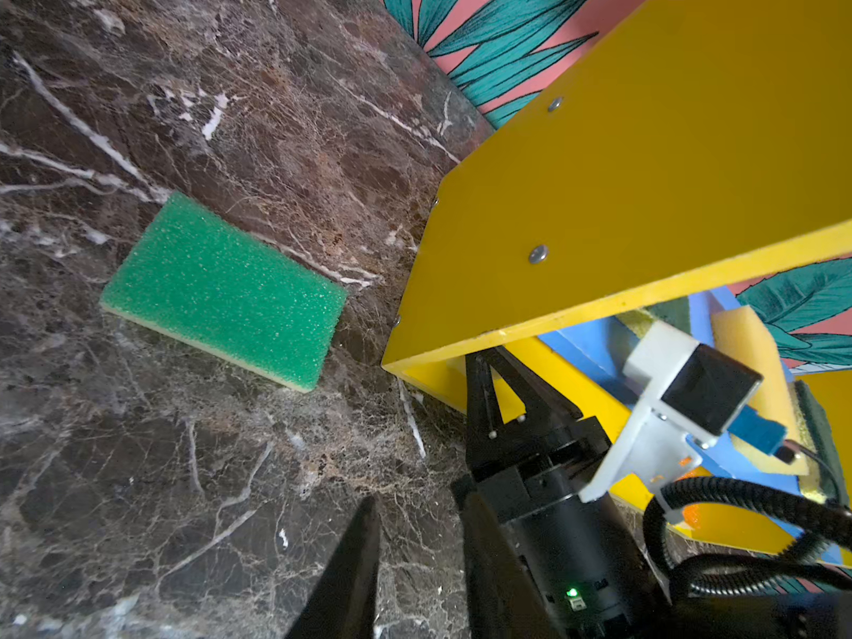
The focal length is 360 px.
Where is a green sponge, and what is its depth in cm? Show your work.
Pixel: (203, 285)
Edge pixels: (204, 350), (251, 237)
Span in pixels = sqrt((251 - 204)**2 + (350 - 237)**2) = 122 px
True span ~ 6.7 cm
Depth = focal length * true span / span in pixels = 360 * 6.7 / 122 = 19.8 cm
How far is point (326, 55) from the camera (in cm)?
32.3
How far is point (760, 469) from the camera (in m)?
0.288
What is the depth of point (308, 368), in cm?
22.2
